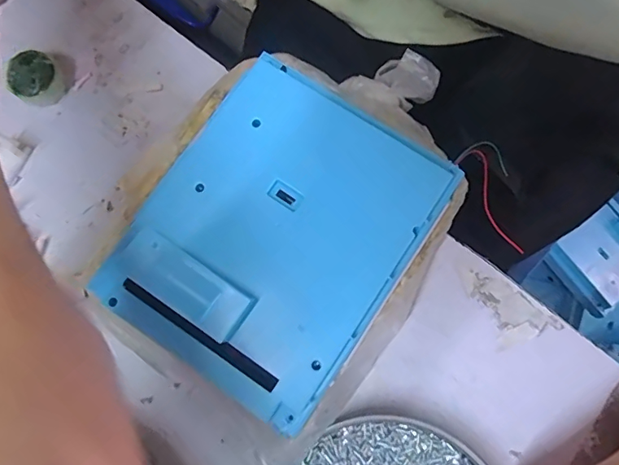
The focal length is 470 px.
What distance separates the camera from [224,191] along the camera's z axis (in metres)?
0.23

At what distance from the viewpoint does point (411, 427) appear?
25.6cm

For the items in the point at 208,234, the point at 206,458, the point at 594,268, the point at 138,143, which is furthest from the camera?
the point at 594,268

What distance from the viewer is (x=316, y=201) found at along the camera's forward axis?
0.770ft

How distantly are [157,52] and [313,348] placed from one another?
0.23m

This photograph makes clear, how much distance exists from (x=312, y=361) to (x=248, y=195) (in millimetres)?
87

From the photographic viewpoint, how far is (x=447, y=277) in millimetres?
286

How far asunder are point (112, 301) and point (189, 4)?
0.63m

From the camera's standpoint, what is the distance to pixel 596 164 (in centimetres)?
39.6

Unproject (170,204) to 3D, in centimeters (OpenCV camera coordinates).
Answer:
(-6.9, -1.4, 23.2)

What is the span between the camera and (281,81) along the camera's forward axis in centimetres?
24.9

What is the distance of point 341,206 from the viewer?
23.5 centimetres

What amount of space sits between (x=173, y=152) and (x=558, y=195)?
31.9 cm

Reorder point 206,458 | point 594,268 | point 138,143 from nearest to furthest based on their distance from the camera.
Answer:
point 206,458
point 138,143
point 594,268

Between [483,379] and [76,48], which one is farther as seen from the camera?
[76,48]

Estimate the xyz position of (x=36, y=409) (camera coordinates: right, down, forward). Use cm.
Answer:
(-6.5, 4.2, 11.0)

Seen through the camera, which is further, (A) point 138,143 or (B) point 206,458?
(A) point 138,143

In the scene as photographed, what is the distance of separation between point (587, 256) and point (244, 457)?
59.2 centimetres

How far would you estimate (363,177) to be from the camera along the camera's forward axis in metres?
0.24

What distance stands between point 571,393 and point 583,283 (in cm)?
43.9

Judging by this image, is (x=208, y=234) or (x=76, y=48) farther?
(x=76, y=48)

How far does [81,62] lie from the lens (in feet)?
1.02

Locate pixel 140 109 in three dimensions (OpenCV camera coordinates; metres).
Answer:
(-0.111, -0.081, 0.306)
